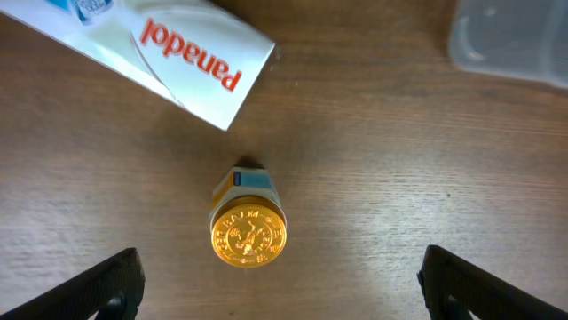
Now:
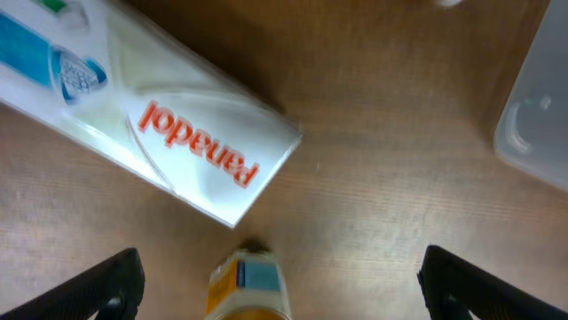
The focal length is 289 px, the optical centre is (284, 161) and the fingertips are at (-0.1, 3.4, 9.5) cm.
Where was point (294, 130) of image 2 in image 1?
[267, 39]
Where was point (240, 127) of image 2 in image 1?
[223, 37]
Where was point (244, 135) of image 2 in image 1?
[227, 44]
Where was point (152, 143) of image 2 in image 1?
[152, 55]
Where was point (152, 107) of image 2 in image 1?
[149, 23]
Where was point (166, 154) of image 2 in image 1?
[164, 64]
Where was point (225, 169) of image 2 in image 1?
[213, 76]
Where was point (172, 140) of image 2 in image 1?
[168, 51]
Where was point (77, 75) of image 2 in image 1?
[88, 0]
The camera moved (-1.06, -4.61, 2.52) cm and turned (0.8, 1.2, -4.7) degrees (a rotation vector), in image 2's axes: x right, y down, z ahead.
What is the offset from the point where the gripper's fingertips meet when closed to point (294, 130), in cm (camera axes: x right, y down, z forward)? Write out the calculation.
Same point in image 1: (267, 39)
Lens distortion: small
Corrected for the turn = (267, 39) rotated by (-0.8, -1.2, 4.7) degrees = (271, 42)
Parallax in y = 42 - 130 = -88 px
Pixels from centre = 42 - 161 = -119 px
Depth = (focal length · move down - pixels from centre · move ahead) / parallax = (289 · (-4.61) - (-119) · 2.52) / (-88) = (-1332.29 - (-299.88)) / (-88) = -1032.41 / (-88) = 11.7 cm
Right of the camera = (x - centre x) · depth / focal length = (294 - 284) · 11.7 / 289 = 0.4 cm
Down from the camera = (y - centre y) · depth / focal length = (130 - 161) · 11.7 / 289 = -1.3 cm
From the fingertips = (right, down, depth) - fingertips = (0.4, -1.3, 11.7) - (-0.1, 3.4, 9.5) = (0.5, -4.7, 2.2) cm
Between the fingers? no
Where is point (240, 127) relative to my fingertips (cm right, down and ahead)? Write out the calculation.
Same point in image 1: (223, 37)
Lens distortion: small
Corrected for the turn = (223, 37) rotated by (-0.8, -1.2, 4.7) degrees = (227, 36)
Parallax in y = 36 - 127 = -91 px
Pixels from centre = 36 - 161 = -125 px
Depth = (focal length · move down - pixels from centre · move ahead) / parallax = (289 · (-4.61) - (-125) · 2.52) / (-91) = (-1332.29 - (-315)) / (-91) = -1017.29 / (-91) = 11.2 cm
Right of the camera = (x - centre x) · depth / focal length = (240 - 284) · 11.2 / 289 = -1.7 cm
Down from the camera = (y - centre y) · depth / focal length = (127 - 161) · 11.2 / 289 = -1.3 cm
From the fingertips = (right, down, depth) - fingertips = (-1.7, -1.3, 11.2) - (-0.1, 3.4, 9.5) = (-1.6, -4.7, 1.7) cm
Between the fingers? no
